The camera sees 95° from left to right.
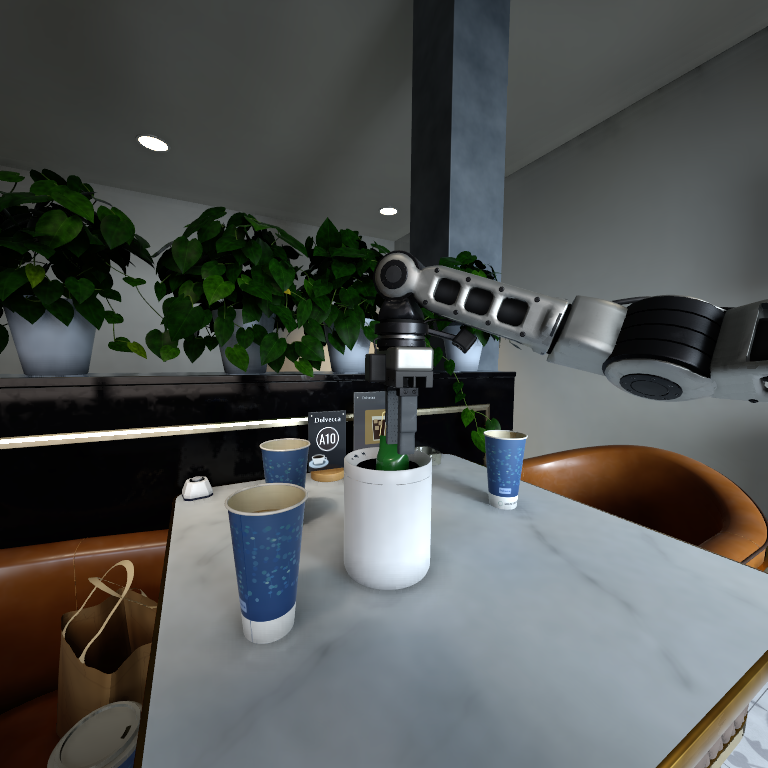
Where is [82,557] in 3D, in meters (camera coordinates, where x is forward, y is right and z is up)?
(0.658, -0.564, -0.325)

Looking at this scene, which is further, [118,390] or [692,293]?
[692,293]

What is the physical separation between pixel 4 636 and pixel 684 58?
11.810ft

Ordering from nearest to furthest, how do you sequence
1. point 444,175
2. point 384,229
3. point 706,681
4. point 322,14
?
point 706,681 < point 444,175 < point 322,14 < point 384,229

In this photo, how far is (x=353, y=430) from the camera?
96.0 cm

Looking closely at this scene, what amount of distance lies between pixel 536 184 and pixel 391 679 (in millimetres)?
3622

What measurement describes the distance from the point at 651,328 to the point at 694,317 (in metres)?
0.032

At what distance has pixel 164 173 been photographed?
333.8 cm

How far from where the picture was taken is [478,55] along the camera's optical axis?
1.432 meters

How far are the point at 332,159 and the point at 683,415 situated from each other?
129.18 inches

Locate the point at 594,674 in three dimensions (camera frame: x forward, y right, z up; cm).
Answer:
(35.4, 21.2, -29.3)

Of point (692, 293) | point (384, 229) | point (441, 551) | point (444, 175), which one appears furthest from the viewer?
point (384, 229)

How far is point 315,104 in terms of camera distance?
2.410 metres

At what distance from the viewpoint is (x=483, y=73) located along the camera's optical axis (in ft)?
4.756

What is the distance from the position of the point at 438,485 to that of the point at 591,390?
7.567 feet

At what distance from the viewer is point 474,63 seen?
4.674 feet

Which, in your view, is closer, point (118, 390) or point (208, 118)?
point (118, 390)

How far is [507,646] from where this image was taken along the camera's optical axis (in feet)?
1.273

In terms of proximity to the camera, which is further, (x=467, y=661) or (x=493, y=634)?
(x=493, y=634)

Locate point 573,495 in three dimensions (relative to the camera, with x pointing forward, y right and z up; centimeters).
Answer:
(124.1, 66.9, -39.3)

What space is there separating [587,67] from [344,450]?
8.825ft

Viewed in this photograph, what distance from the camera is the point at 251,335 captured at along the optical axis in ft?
2.877

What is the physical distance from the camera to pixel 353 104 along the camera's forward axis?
7.896ft
